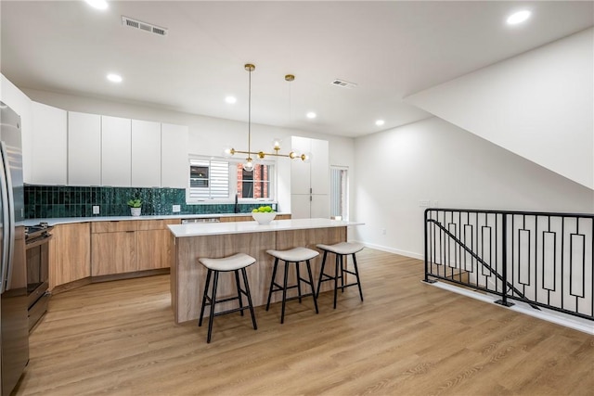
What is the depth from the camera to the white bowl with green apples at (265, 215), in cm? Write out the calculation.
Edge pixels: (251, 212), (276, 212)
Real size parallel to the image plane ≈ 29.1 cm
Size in the image = 276 - 251 = 25 px
Focal length ≈ 280 px
Depth = focal length × real size / size in the image = 280 × 29.1 / 25 = 325.9 cm
